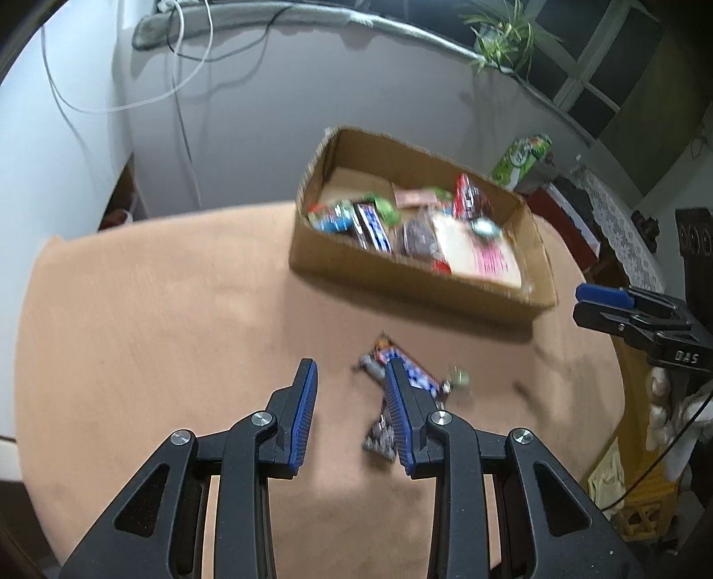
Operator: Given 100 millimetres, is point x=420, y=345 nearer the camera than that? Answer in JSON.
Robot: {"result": false}
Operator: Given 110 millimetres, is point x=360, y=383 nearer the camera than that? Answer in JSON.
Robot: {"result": false}
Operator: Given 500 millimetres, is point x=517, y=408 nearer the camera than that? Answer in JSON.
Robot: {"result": true}
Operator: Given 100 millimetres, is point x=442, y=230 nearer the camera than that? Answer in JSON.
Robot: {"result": false}
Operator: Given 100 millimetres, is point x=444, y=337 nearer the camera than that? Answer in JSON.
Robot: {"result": false}
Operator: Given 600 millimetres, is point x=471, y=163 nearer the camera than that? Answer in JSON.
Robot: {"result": false}
